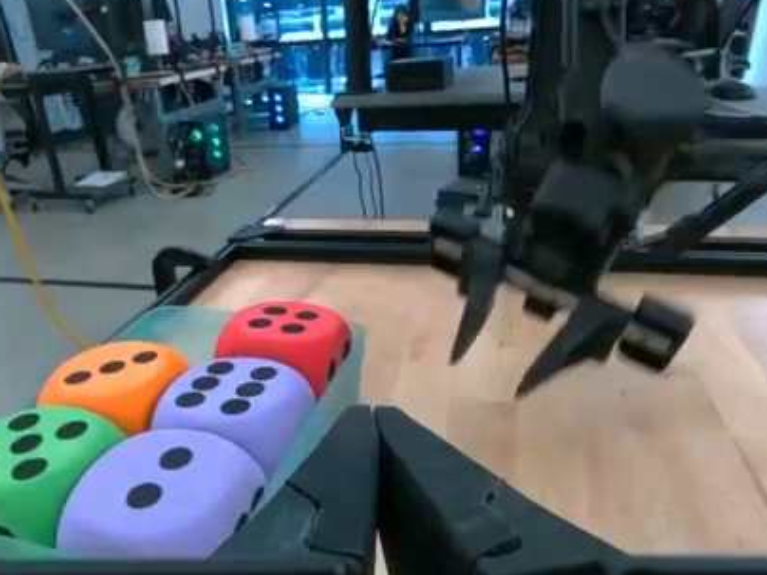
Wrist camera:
Operator: State the lateral offset of the red die at (285, 333) with respect to the gripper tips. I need it in inches. Reply in plain English.
Robot: Laterally, the red die at (285, 333) lies away from the gripper tips by 1.2 inches to the left.
Operator: In gripper-forward terms, how far away is the red die at (285, 333) from the tips, in inches? Reply in plain English.
Robot: Along the gripper's pointing direction, the red die at (285, 333) lies ahead of the fingertips by 11.4 inches.
